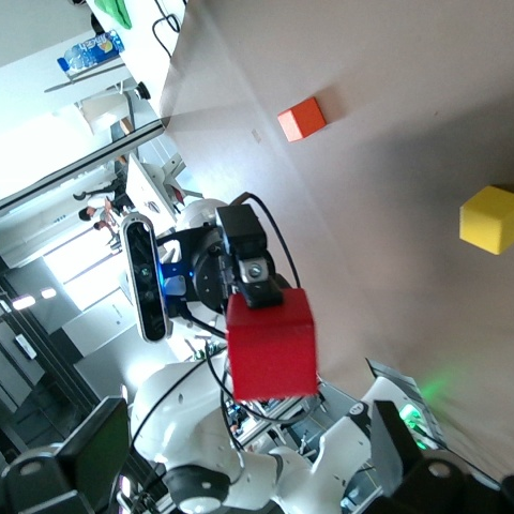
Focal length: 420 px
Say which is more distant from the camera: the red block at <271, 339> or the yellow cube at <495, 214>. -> The yellow cube is the farther one.
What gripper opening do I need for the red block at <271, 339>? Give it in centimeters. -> Close to 7.1 cm.
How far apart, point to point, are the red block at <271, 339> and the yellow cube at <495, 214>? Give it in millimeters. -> Looks like 265 mm.
